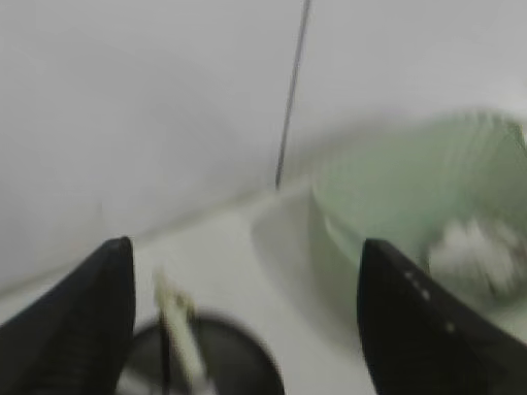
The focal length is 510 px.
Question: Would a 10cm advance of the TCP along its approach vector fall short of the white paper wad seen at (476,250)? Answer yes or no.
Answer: yes

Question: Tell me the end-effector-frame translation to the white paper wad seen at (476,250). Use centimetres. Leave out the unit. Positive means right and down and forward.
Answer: +17.8, +13.9, +22.9

